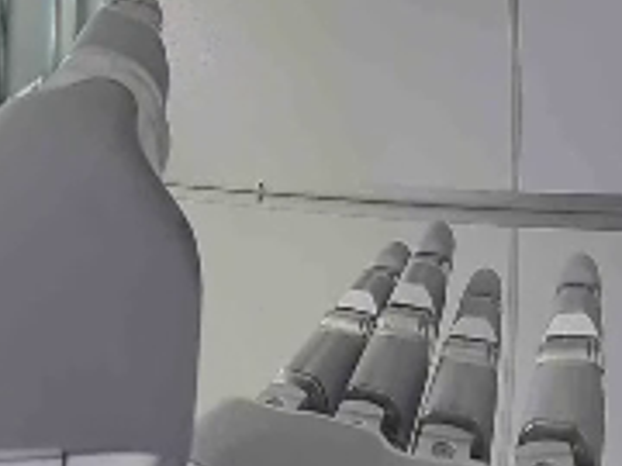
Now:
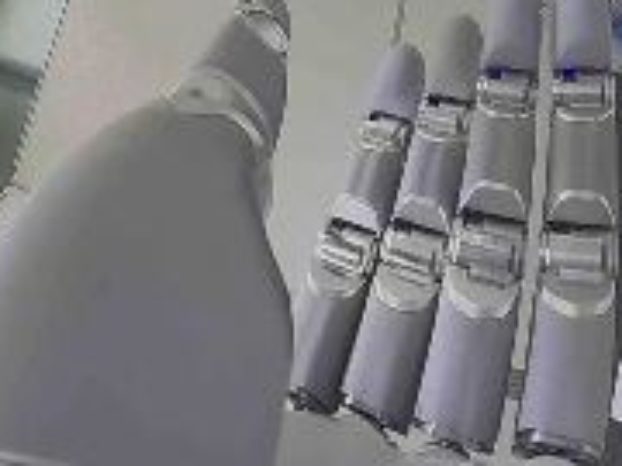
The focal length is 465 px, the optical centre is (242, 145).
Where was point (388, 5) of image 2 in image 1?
out of view
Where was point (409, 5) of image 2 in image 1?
out of view
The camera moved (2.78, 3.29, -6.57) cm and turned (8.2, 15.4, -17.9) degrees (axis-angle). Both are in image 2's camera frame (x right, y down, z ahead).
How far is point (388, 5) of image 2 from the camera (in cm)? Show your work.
Match in image 1: out of view, so can't triangulate
Estimated depth ≈ 97.1 cm
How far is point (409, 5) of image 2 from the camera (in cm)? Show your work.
Match in image 1: out of view, so can't triangulate
Estimated depth ≈ 96.1 cm
